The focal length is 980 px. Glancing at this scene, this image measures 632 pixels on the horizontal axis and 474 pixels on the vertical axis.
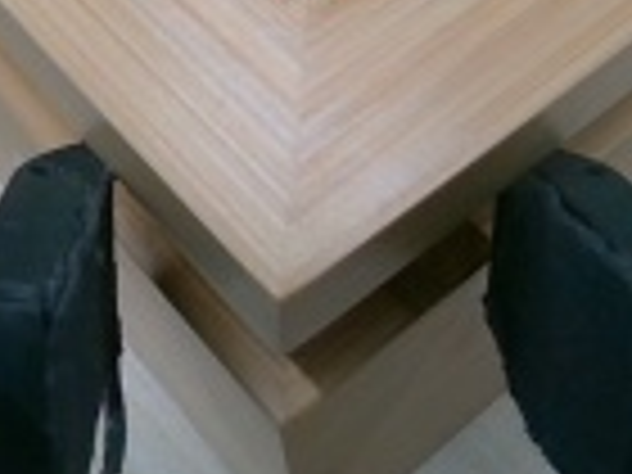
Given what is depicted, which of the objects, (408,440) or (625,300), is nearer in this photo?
(625,300)

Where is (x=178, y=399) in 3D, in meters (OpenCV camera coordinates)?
(-0.024, 0.028, 0.170)

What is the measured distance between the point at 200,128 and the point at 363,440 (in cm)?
4.8

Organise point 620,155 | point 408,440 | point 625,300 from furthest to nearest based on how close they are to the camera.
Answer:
point 408,440, point 620,155, point 625,300

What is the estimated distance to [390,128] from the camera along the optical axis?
0.279 feet

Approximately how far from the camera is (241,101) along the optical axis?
8.6 cm

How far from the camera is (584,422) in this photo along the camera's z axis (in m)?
0.083

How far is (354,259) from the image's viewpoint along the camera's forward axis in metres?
0.081

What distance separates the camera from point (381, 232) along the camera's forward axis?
0.081 m

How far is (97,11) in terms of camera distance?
9.0 centimetres

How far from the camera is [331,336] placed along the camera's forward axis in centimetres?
9.1

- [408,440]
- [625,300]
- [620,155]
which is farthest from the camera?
[408,440]

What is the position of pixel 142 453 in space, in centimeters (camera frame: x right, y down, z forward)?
(-3.1, 3.8, 17.6)

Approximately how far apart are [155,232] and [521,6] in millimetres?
40

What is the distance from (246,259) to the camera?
7.9 cm

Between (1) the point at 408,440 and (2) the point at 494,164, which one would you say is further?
(1) the point at 408,440

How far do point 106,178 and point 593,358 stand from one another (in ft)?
0.147

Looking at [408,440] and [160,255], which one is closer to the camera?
[160,255]

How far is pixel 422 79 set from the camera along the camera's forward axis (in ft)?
0.286

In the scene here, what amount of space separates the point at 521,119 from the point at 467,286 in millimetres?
19

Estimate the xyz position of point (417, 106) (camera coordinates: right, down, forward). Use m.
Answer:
(0.009, -0.011, 0.086)

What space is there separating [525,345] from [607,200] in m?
0.015

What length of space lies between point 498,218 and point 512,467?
0.091 metres
